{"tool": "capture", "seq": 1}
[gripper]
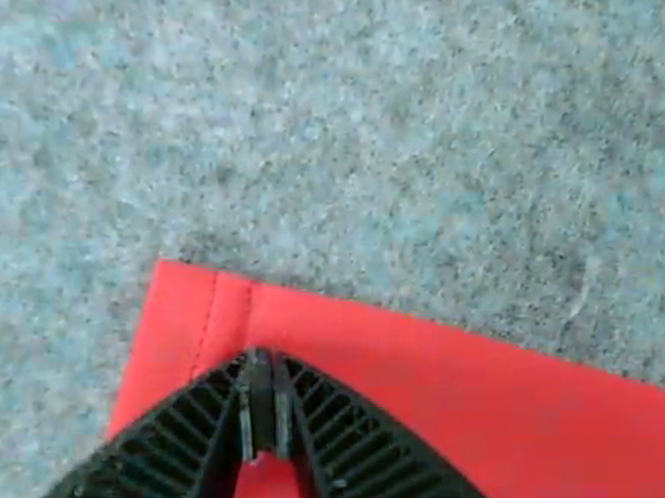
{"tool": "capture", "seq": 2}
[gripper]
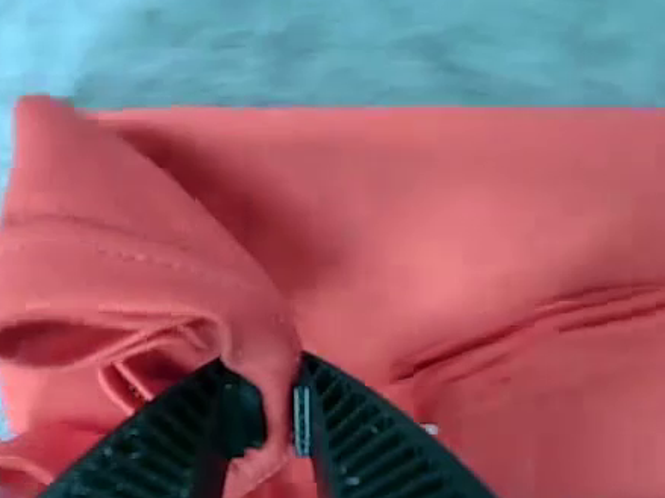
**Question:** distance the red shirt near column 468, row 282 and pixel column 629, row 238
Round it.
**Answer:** 4 cm.

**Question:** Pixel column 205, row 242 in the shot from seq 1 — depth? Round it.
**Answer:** 13 cm.

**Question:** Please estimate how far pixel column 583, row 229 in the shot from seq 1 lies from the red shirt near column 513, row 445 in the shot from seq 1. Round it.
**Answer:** 5 cm.

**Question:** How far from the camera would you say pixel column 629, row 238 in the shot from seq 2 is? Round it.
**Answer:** 17 cm.

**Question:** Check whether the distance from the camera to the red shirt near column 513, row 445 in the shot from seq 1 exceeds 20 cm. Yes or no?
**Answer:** No.

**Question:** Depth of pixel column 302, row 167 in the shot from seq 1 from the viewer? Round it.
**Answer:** 13 cm.

